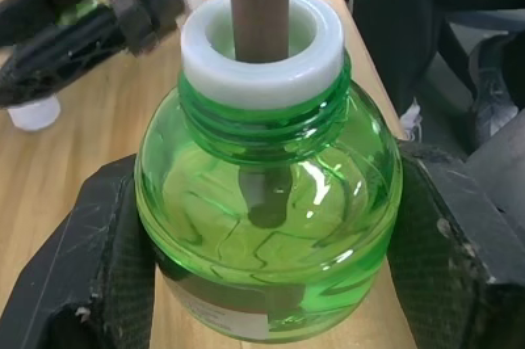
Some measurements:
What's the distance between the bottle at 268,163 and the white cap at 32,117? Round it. approx. 23 cm
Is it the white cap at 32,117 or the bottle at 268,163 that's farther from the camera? the white cap
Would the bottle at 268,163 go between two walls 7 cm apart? yes
